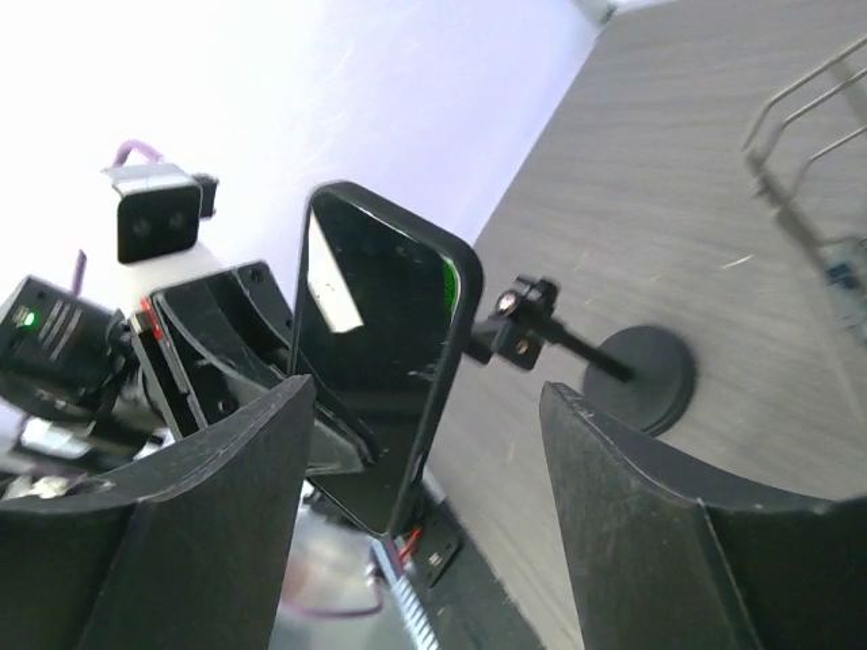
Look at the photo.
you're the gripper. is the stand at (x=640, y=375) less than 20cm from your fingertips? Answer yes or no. No
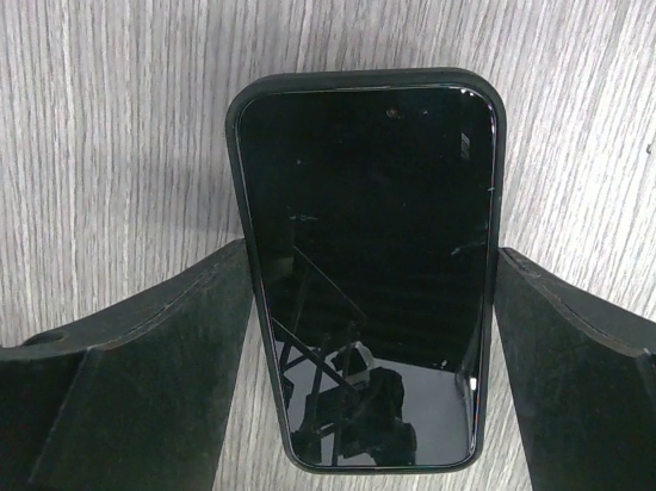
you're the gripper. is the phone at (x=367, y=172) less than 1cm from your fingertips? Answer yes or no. No
